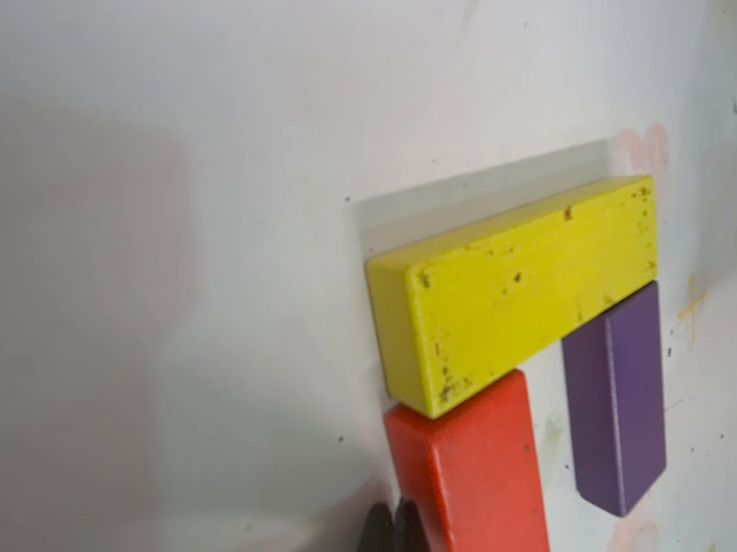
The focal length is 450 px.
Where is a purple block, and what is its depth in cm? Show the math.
Pixel: (615, 344)
Opposite edges: (610, 309), (620, 515)
Span in pixels = √((620 − 610)² + (515 − 309)²) = 206 px
True span ≈ 6.0 cm
Distance = focal length × true span / span in pixels = 450 × 6.0 / 206 = 13.1 cm
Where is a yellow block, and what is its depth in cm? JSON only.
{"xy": [486, 291], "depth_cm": 8.9}
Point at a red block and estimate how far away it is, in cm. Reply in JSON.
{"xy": [467, 453], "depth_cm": 9.0}
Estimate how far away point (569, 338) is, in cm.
12.8
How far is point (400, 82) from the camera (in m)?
0.091
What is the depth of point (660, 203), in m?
0.160
